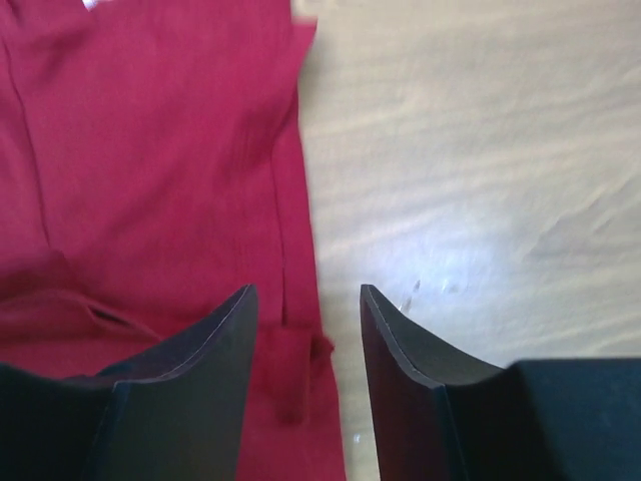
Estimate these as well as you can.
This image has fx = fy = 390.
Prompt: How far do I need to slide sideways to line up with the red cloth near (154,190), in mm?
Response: Left by 90 mm.

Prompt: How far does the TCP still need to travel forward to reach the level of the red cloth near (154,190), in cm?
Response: 8.7 cm.

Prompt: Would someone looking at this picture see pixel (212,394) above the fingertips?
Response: No.

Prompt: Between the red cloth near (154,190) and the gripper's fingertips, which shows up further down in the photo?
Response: The gripper's fingertips.

